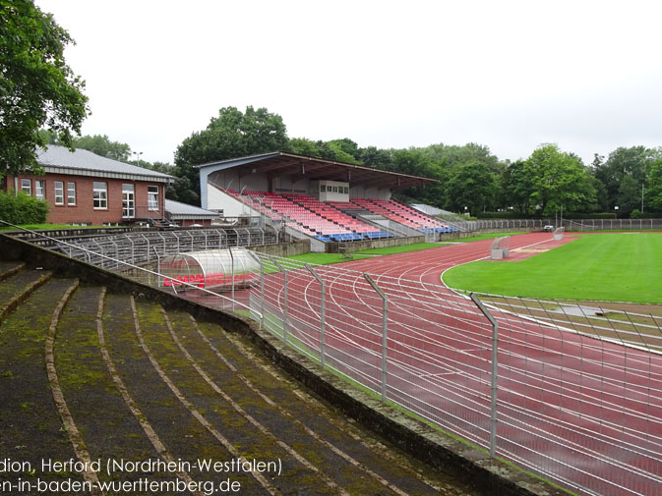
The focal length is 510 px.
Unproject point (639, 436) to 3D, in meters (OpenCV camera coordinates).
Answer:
(3.60, 2.21, 6.24)

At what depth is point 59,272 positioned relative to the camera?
11.7m

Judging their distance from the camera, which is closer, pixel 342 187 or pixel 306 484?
pixel 306 484

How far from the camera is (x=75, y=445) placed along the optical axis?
385 cm

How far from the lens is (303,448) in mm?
4658

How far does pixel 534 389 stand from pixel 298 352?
3491 millimetres

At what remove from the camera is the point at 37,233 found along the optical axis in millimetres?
15600

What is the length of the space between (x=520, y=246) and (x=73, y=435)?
42.6 meters

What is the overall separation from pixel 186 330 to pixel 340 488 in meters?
5.28

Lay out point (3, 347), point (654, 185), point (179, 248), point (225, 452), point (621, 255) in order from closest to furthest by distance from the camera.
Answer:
point (225, 452), point (3, 347), point (179, 248), point (621, 255), point (654, 185)

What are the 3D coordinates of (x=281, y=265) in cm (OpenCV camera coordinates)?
(-78, 28, 801)

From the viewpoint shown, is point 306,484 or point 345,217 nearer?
point 306,484

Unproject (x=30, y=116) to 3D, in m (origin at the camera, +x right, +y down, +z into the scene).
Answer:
(-8.90, -3.90, 14.60)

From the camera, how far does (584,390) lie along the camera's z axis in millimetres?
7703

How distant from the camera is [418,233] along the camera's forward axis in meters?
49.8

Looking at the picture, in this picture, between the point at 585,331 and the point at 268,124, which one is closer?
the point at 585,331

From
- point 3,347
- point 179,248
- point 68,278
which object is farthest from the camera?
point 179,248

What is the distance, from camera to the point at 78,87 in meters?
17.3

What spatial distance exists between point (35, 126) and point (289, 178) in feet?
113

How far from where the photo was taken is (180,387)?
18.8 feet

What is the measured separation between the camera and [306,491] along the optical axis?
3.86 metres

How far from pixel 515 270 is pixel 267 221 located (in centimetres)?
1875

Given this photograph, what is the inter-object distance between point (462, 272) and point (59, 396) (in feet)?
66.6
